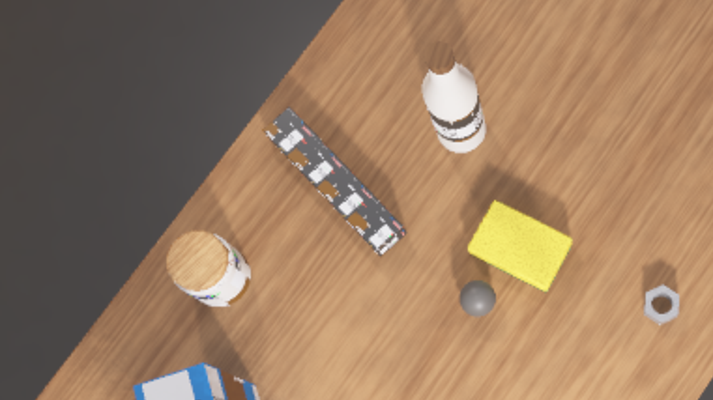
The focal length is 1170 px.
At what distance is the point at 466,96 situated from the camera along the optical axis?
1.28m

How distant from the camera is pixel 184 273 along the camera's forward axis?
134.0 centimetres

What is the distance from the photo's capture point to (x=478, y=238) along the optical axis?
136.2 centimetres

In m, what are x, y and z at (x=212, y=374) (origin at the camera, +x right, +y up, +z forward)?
(-0.146, -0.180, 1.225)

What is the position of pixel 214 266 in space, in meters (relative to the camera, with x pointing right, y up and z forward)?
(-0.156, -0.075, 1.336)

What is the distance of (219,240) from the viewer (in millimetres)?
1351

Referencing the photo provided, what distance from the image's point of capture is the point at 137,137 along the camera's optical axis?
8.331ft

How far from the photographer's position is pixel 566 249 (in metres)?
1.34

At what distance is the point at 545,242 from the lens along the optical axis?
134.6 cm

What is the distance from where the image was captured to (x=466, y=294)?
52.57 inches

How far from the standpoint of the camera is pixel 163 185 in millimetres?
2499
